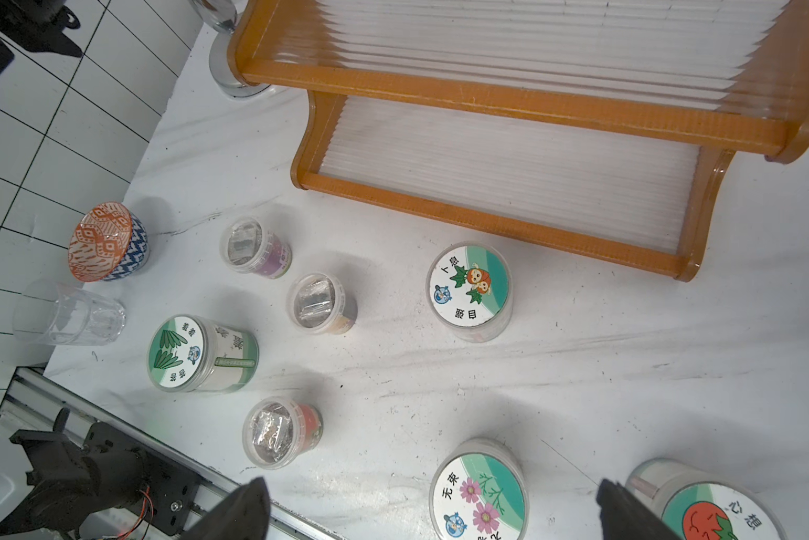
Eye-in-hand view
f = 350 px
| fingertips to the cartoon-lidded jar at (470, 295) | 24.9 cm |
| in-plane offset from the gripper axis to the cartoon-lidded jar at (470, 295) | 3.5 cm to the right, 5.5 cm down |
